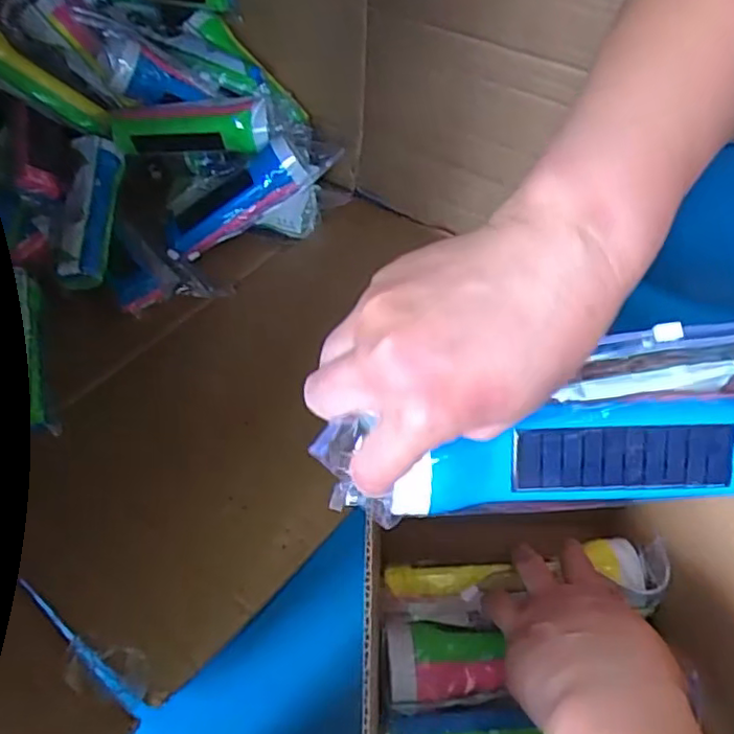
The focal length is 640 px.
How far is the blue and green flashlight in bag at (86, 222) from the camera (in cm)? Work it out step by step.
Endpoints: (99, 137), (73, 290)
Physical size ≈ 15.0 cm
Size in the image = √((99 - 73)² + (290 - 137)²) = 155 px
Distance = focal length · physical size / size in the image = 640 · 15.0 / 155 = 61.9 cm
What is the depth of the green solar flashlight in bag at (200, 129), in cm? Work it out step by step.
Endpoints: (112, 127), (269, 125)
Physical size ≈ 16.2 cm
Size in the image = √((269 - 112)² + (127 - 125)²) = 157 px
Distance = focal length · physical size / size in the image = 640 · 16.2 / 157 = 66.0 cm
